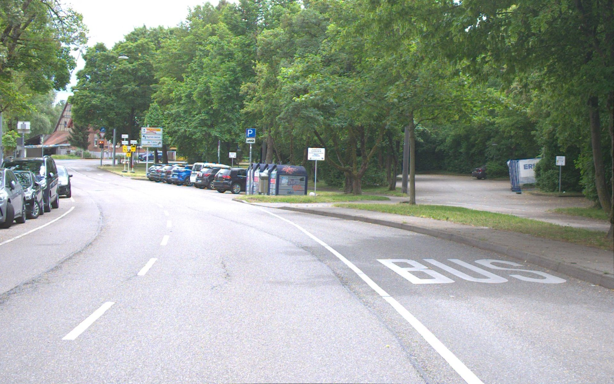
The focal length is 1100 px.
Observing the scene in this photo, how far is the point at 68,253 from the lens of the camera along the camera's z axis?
65.1 feet

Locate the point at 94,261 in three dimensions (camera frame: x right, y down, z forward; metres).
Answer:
(-3.56, 1.23, 18.50)

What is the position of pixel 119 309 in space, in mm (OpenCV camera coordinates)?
(-2061, 1340, 12173)

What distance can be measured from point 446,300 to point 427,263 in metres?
4.99

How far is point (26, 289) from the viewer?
1417 centimetres

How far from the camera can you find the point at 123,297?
44.0 feet

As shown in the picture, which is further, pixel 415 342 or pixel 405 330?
pixel 405 330

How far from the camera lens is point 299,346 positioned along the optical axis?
9676mm

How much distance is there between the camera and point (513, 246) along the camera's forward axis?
20.1 meters

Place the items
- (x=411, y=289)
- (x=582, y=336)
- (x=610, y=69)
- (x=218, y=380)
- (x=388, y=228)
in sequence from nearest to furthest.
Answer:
(x=218, y=380), (x=582, y=336), (x=411, y=289), (x=610, y=69), (x=388, y=228)

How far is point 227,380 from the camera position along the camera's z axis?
8.12 meters

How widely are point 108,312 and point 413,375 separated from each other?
188 inches

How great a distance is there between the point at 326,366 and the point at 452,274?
7.91m

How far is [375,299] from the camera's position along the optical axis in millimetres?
13188

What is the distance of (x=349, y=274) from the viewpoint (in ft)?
53.7

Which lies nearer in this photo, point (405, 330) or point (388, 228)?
point (405, 330)

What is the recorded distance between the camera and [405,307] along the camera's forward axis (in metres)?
12.5

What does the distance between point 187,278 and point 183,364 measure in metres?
6.92

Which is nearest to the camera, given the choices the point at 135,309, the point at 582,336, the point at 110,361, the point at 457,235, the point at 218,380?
the point at 218,380

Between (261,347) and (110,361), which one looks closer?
(110,361)

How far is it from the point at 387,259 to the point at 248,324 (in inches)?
327

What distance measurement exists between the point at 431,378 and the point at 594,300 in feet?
18.2

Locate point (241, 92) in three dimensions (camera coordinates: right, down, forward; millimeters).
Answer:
(-4139, -6228, 71738)
